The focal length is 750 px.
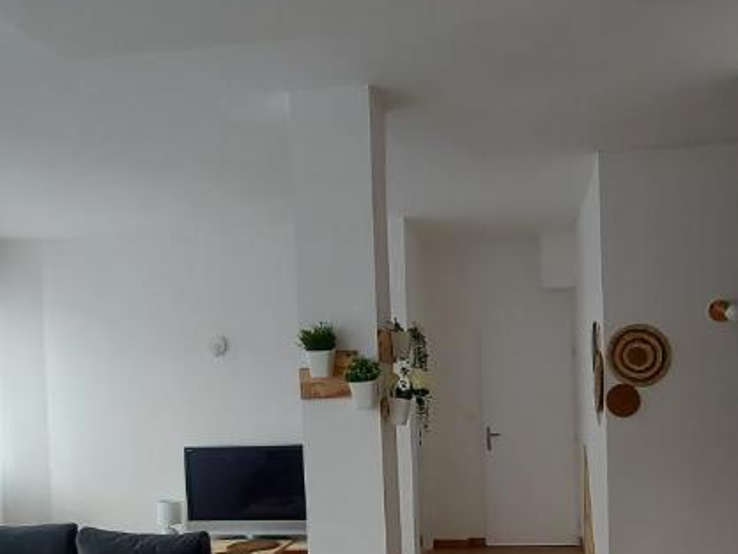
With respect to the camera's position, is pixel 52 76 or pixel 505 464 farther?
pixel 505 464

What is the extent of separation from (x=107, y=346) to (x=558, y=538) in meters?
3.91

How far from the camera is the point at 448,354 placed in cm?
633

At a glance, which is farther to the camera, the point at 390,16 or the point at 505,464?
the point at 505,464

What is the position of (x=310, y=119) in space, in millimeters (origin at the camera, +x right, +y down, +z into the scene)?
(-208, -602, 3267)

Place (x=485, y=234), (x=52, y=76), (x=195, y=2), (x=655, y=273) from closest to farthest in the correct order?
(x=195, y=2) < (x=52, y=76) < (x=655, y=273) < (x=485, y=234)

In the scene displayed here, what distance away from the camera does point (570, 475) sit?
6.01 metres

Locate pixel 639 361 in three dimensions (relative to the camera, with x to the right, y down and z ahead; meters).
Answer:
(1.45, 0.47, 3.82)

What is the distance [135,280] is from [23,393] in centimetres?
118

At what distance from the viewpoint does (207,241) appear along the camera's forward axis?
5.90 metres

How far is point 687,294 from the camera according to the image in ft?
12.6

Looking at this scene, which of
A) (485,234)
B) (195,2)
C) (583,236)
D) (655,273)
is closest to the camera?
(195,2)

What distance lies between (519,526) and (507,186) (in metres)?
2.98

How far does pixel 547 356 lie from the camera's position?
6202mm

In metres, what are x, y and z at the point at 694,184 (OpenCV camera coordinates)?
(1.74, -0.46, 3.91)

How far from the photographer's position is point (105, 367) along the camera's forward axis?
5.88m

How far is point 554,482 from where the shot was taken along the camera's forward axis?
6021 mm

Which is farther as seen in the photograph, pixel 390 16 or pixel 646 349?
pixel 646 349

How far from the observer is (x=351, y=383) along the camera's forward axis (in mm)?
3007

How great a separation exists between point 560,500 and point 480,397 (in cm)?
110

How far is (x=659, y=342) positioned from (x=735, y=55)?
1.49 meters

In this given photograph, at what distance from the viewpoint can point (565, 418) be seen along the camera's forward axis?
610 cm

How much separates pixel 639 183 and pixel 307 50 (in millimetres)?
1990
